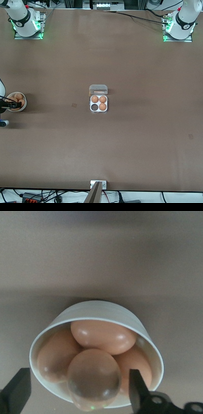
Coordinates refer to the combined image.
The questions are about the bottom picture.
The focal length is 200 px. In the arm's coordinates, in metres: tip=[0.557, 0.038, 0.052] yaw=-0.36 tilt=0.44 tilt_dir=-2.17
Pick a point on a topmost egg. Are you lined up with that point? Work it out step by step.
Topmost egg: pixel (93, 377)
Where the gripper would land: (81, 376)
Gap right in the image ~ 0.012 m
Gap up in the image ~ 0.019 m
Image right, in the arm's axes = (cos(yaw), sin(yaw)) = (cos(-0.36), sin(-0.36)) = (0.936, -0.352)
Image up, in the arm's axes = (-sin(yaw), cos(yaw)) = (0.352, 0.936)
Move = gap right * image right + gap up * image up = 0.012 * (0.936, -0.352) + 0.019 * (0.352, 0.936) = (0.018, 0.014) m
New position = tip + move = (0.557, 0.038) + (0.018, 0.014) = (0.575, 0.052) m
Length of the move = sqrt(0.018**2 + 0.014**2) = 0.023 m
Lined up (within 0.02 m)? 0.023 >= 0.02, so no
